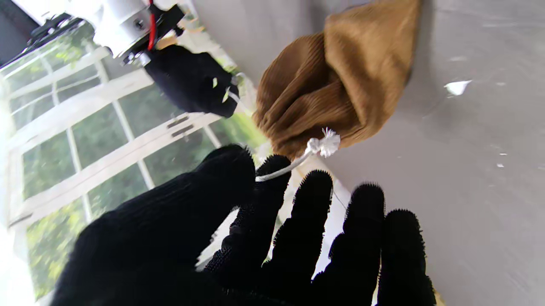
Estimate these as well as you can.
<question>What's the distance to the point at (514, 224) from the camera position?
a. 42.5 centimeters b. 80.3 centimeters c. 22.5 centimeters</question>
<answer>c</answer>
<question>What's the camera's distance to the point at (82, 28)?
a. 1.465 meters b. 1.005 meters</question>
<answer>b</answer>
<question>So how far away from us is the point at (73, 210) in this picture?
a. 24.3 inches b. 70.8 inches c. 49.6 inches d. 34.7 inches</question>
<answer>a</answer>
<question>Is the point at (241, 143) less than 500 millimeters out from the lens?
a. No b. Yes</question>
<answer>a</answer>
